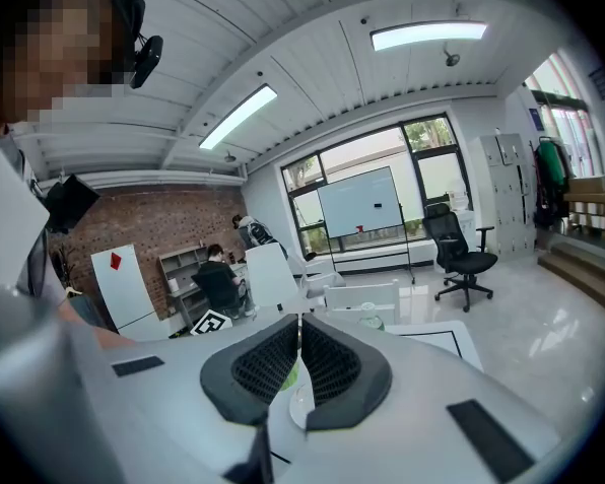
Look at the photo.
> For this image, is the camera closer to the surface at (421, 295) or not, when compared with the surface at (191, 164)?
yes
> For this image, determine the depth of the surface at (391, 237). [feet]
9.0 ft
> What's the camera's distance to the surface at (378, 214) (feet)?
7.1 ft
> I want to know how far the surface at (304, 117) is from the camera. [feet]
6.9 ft
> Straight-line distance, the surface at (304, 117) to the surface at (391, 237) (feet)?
8.8 ft
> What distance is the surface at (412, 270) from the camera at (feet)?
7.5 ft
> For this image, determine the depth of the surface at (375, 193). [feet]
6.9 ft
